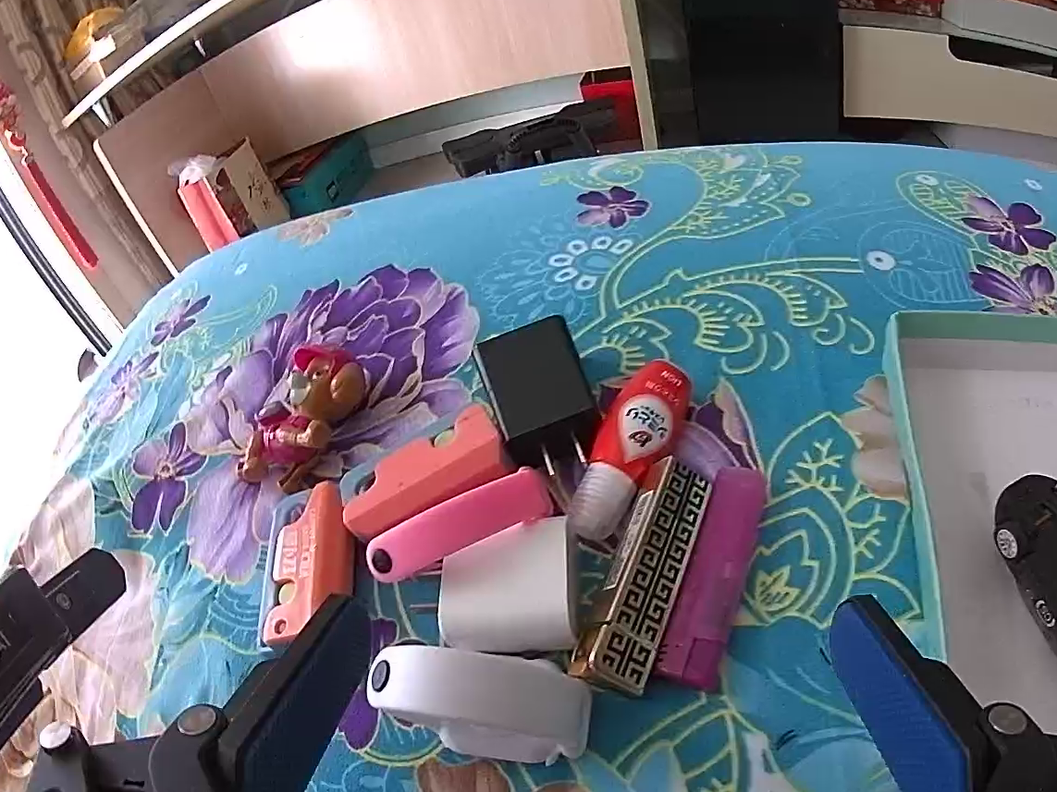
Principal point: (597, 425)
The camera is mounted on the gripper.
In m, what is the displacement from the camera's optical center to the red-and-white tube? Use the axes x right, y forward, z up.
(0.015, 0.204, -0.001)
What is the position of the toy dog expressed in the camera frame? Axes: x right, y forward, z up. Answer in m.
(-0.135, 0.238, 0.011)
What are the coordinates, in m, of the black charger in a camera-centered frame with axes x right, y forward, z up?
(-0.023, 0.215, 0.018)
